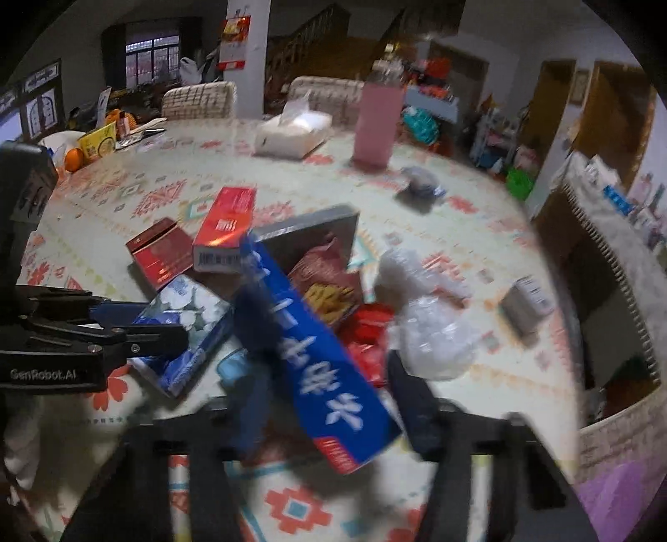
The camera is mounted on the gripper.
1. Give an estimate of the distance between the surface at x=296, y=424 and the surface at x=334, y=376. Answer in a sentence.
The direct distance between the surface at x=296, y=424 and the surface at x=334, y=376 works out to 65 millimetres.
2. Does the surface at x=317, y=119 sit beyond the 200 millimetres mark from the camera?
yes
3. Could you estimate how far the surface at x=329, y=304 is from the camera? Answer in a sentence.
In this image, the depth of the surface at x=329, y=304 is roughly 145 millimetres.
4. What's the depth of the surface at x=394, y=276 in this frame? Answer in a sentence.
The surface at x=394, y=276 has a depth from the camera of 192 millimetres.
